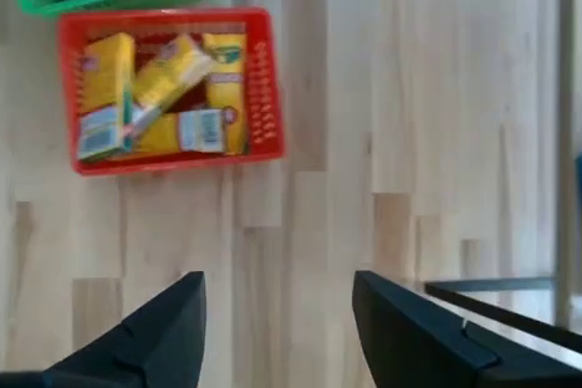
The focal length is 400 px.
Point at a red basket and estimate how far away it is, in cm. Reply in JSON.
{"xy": [154, 27], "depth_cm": 29.5}
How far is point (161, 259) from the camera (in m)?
0.34
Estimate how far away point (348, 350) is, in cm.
36.8
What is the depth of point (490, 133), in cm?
39.3
